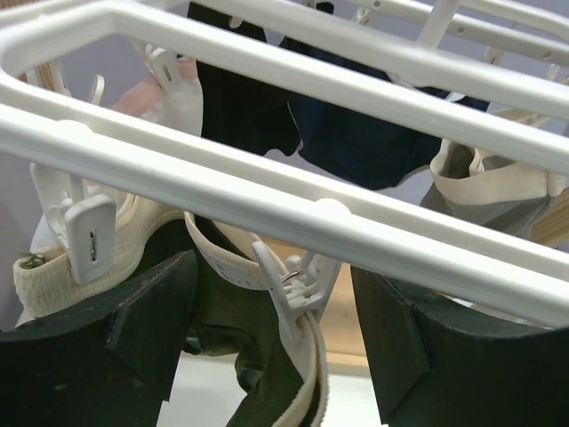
Is the spot at pixel (x=133, y=179) nearer to the point the photo was taken from than the spot at pixel (x=398, y=47)? Return a boolean.
=> True
depth of the spot at pixel (x=467, y=298)
No need to be exact.
=> Approx. 8 cm
Compute the norm of the vector from the spot at pixel (x=338, y=231) to the spot at pixel (x=398, y=47). No need to be exact.
=> Approx. 19 cm
distance camera the spot at pixel (x=415, y=98)
No need to be exact.
=> Approx. 15 cm
how far between the spot at pixel (x=133, y=179) and the spot at pixel (x=146, y=27)
No need to be exact.
=> Approx. 11 cm
Could you figure out which of the spot at pixel (x=87, y=332) and the spot at pixel (x=146, y=27) is farther away?
=> The spot at pixel (x=146, y=27)
